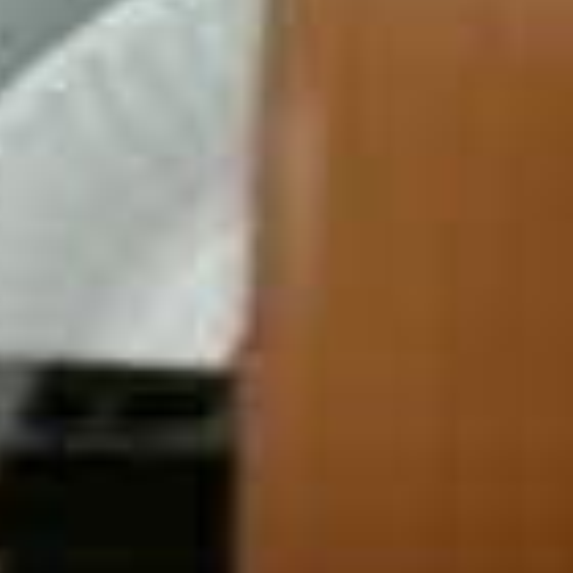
By my estimate, the surface at (216, 241) is 8.9 in from the camera.
The distance from the camera to the surface at (20, 61) is 9.4 in.
Looking through the camera, the surface at (208, 282) is about 9.0 in away.
Looking through the camera, the surface at (233, 331) is about 9.0 in away.
